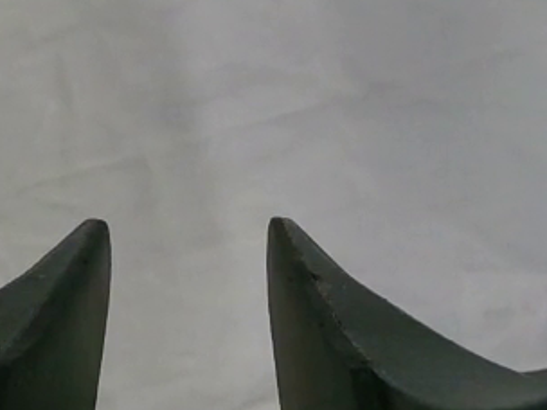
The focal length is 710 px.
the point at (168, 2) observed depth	9.4 inches.
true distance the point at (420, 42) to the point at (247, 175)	3.0 inches.
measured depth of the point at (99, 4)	9.4 inches.
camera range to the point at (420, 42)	9.6 inches.
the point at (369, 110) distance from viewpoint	9.7 inches.
